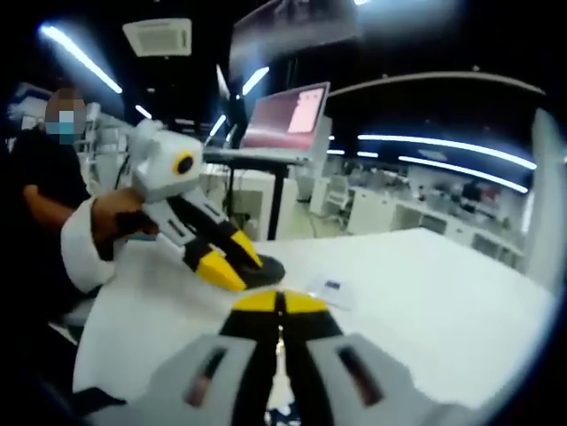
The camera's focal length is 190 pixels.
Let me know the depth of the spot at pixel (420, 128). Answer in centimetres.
317.8 cm
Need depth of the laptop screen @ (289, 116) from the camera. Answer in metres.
0.521 m
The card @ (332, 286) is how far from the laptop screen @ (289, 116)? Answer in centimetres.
48.4 cm
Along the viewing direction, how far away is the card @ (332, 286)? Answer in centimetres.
26.5 cm
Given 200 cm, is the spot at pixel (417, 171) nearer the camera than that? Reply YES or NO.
NO
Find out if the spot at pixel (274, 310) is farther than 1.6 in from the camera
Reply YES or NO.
YES
